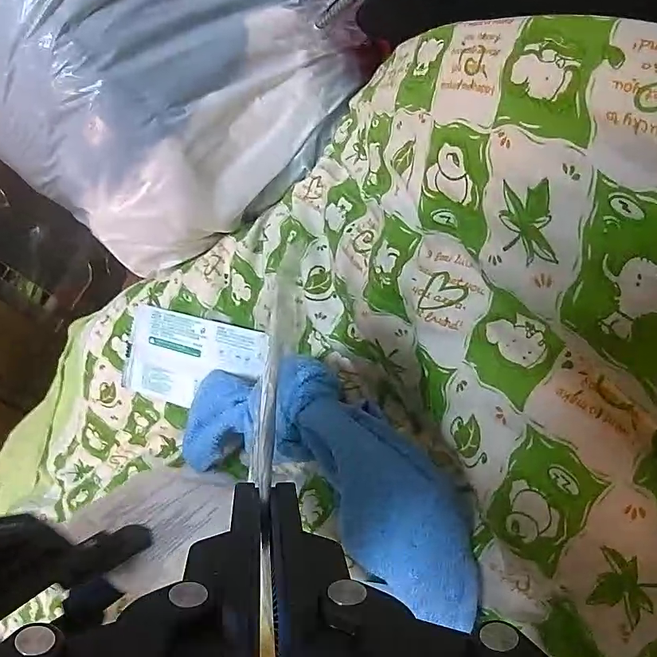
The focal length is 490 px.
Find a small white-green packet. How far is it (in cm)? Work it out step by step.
Pixel: (174, 351)
Endpoints: (184, 406), (204, 319)
Apparent span = sqrt((204 - 184)^2 + (406 - 319)^2) = 89 px
True span ≈ 6.4 cm
Depth = focal length * true span / apparent span = 490 * 6.4 / 89 = 35.2 cm
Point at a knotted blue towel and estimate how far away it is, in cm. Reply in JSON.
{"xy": [404, 523], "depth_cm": 18.1}
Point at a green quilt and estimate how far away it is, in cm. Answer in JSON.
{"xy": [604, 257], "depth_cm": 9.5}
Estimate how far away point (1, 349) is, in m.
0.90
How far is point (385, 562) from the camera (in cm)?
18.4
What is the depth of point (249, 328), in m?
0.32
